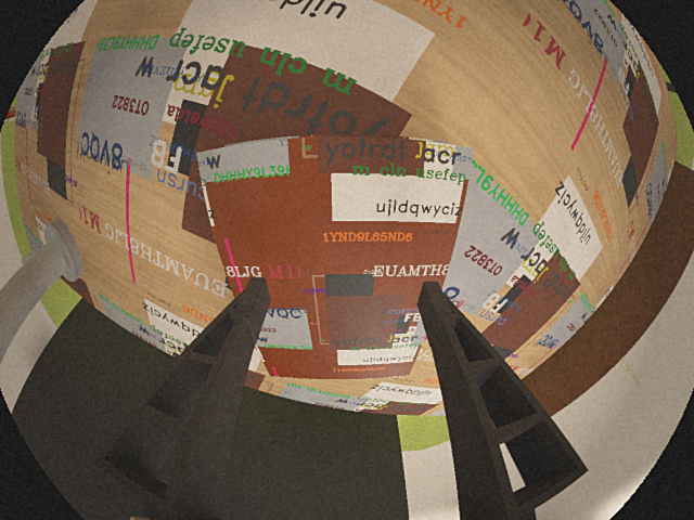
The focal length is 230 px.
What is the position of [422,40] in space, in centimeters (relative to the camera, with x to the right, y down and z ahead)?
(4.2, -12.2, 8.1)

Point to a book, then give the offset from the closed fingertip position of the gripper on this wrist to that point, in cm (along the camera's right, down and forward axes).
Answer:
[337, 243], offset (-0.3, -2.5, 0.7)

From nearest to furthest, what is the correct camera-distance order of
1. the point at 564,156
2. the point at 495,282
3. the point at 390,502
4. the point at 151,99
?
the point at 151,99 → the point at 564,156 → the point at 495,282 → the point at 390,502

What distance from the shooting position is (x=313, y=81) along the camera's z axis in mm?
97

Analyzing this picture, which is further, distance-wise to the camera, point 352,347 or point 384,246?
point 352,347

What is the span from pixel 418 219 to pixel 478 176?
0.205 feet

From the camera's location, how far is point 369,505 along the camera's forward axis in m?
0.34

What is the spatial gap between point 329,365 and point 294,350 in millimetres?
35

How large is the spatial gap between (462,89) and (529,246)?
0.14m

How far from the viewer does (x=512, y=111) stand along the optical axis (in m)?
0.10

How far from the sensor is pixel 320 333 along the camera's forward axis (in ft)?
0.51

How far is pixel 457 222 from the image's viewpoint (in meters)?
0.11

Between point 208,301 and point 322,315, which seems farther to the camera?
point 208,301

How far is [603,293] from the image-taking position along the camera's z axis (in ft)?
0.68

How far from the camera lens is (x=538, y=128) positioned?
10.3cm

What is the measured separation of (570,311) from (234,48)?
459 mm

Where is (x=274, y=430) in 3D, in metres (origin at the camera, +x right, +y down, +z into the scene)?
(-0.177, 0.419, 0.437)

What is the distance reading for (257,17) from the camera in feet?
0.23
